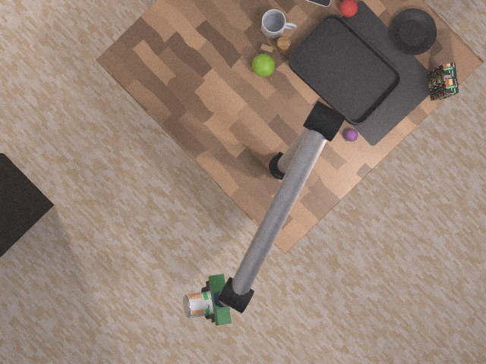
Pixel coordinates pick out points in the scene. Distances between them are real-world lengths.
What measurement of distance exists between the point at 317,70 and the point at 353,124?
0.208m

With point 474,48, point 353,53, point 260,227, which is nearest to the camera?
point 260,227

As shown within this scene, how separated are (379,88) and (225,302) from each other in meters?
0.929

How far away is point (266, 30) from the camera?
7.051ft

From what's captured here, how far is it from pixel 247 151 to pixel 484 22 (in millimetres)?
1282

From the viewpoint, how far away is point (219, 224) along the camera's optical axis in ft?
9.387

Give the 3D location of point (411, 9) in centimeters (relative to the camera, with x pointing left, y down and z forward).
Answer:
(-53.0, -54.4, 220.7)

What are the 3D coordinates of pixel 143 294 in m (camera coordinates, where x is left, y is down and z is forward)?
(0.405, 0.461, 2.863)

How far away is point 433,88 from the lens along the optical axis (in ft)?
7.145

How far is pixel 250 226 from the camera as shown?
9.387ft

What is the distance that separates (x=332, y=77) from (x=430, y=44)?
0.327 metres

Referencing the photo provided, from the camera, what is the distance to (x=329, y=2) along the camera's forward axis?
7.265 feet

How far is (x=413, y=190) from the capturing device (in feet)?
9.384

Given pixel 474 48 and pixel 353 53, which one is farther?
pixel 474 48

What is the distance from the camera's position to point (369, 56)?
2.219 meters

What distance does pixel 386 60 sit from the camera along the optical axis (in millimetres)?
2182
